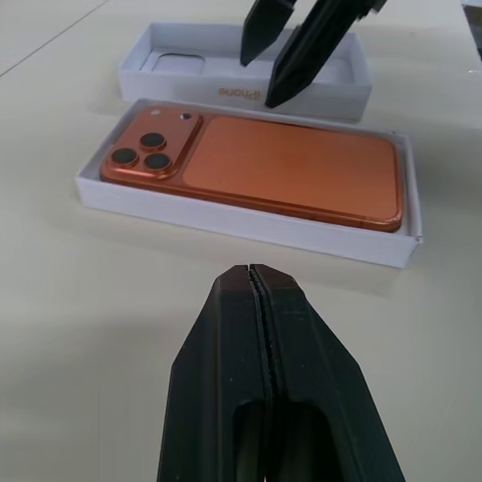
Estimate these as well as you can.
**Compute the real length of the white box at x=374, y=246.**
0.176 m

